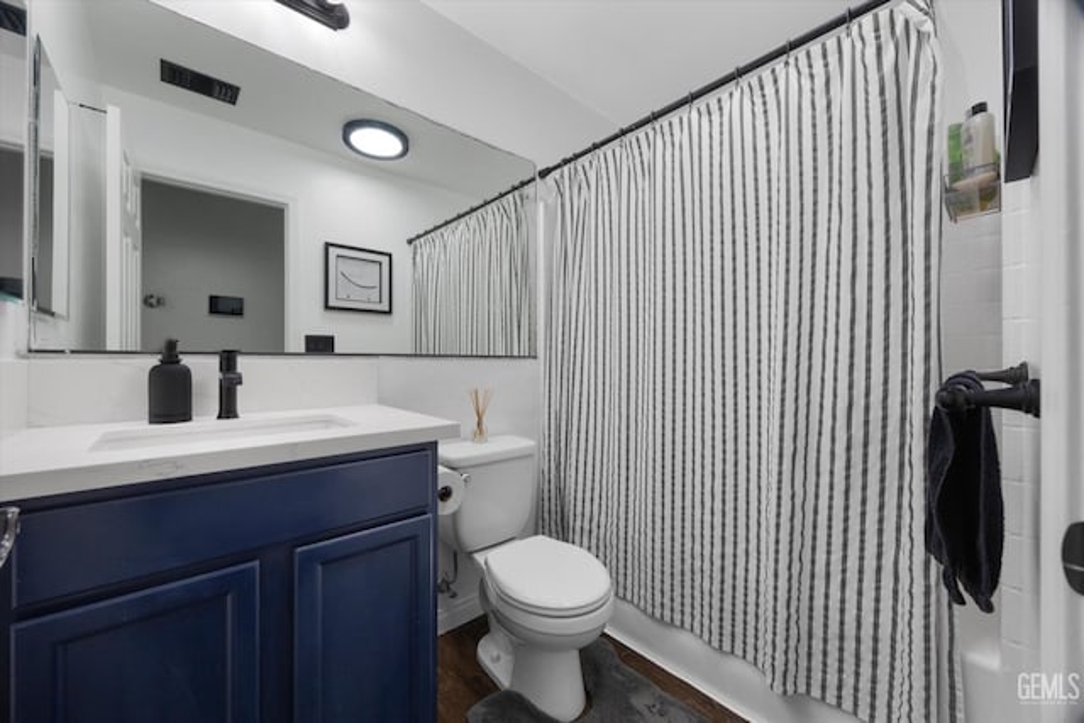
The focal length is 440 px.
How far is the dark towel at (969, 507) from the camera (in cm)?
70.4
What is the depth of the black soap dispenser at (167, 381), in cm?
104.0
